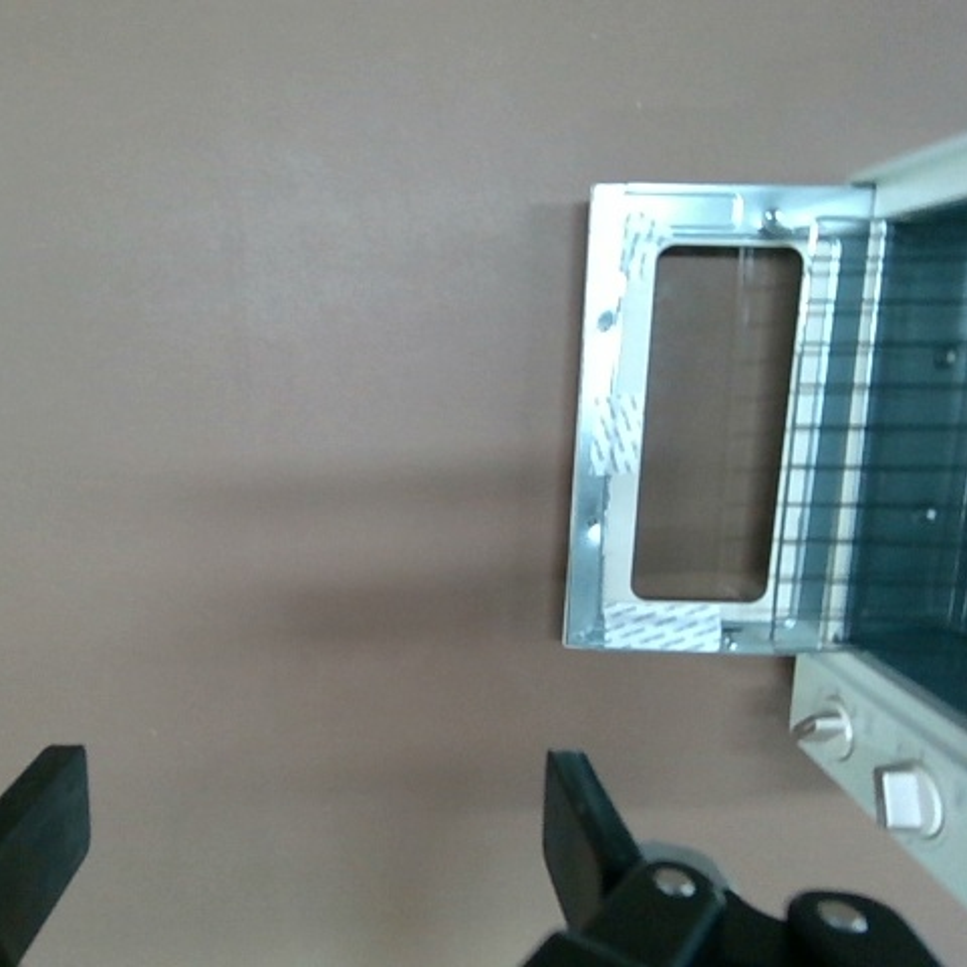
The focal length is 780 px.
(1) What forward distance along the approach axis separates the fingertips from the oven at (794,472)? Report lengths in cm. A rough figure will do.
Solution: The fingertips would come level with the oven at (794,472) after a forward move of 33 cm.
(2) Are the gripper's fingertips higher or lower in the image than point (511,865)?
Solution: The gripper's fingertips are higher in the image.
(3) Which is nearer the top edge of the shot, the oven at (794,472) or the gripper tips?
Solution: The oven at (794,472) is nearer the top of the shot than the gripper tips.
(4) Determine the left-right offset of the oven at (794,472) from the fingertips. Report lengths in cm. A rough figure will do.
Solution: Lining my fingers up with the oven at (794,472) takes a sideways move of 27 cm to the right.
